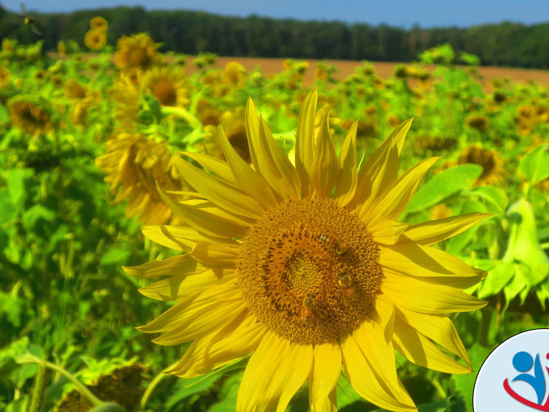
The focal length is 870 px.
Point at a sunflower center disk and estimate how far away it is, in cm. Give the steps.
Position in the image: (309, 270)
Endpoints: (283, 202), (336, 338)
Size in the image = sqrt((336 - 283)^2 + (338 - 202)^2) = 146 px
Real size: about 8.8 cm
Distance from the camera = focal length * real size / size in the image = 870 * 8.8 / 146 = 52.4 cm
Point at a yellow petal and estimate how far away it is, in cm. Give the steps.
Position in the image: (427, 296)
Endpoints: (381, 286), (484, 305)
Size in the image = sqrt((484 - 381)^2 + (305 - 286)^2) = 105 px
Real size: about 5.9 cm
Distance from the camera = focal length * real size / size in the image = 870 * 5.9 / 105 = 48.9 cm
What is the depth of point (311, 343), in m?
0.54
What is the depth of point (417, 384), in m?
0.67
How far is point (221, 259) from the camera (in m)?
0.56
